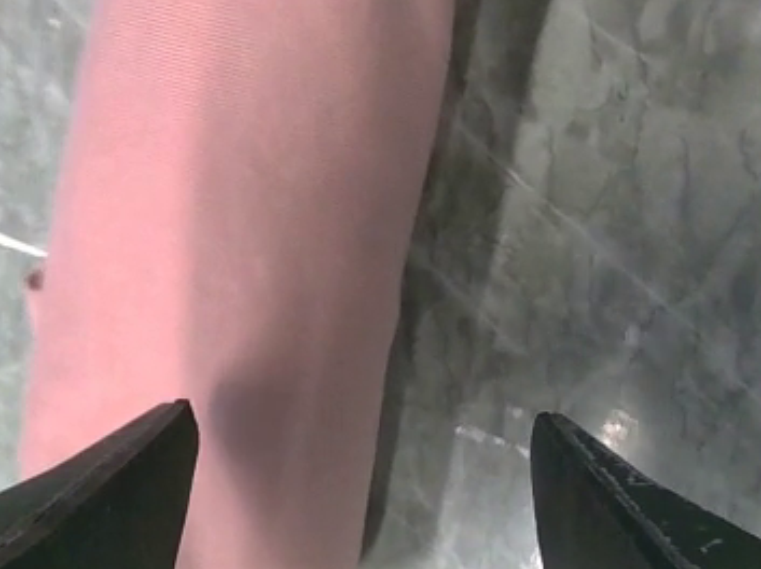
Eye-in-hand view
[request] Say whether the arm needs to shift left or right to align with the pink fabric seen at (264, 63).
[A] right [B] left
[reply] B
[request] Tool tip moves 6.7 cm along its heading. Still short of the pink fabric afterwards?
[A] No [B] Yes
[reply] A
